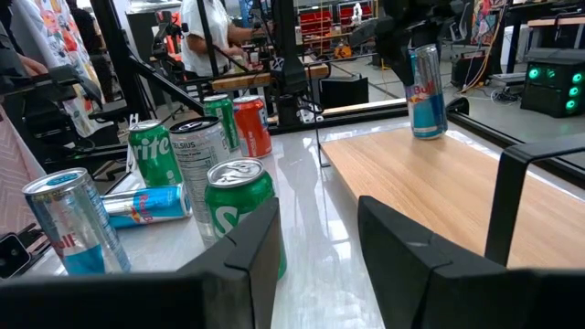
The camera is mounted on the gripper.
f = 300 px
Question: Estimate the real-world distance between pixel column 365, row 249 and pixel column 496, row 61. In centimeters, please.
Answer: roughly 477.6 centimeters

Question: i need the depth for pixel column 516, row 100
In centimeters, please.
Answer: roughly 343.4 centimeters

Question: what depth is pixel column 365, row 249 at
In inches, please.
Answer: roughly 3.7 inches

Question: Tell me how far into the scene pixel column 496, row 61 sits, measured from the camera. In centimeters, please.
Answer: roughly 381.2 centimeters

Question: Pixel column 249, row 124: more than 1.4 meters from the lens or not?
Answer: no

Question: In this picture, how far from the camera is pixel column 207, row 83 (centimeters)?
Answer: roughly 230.5 centimeters

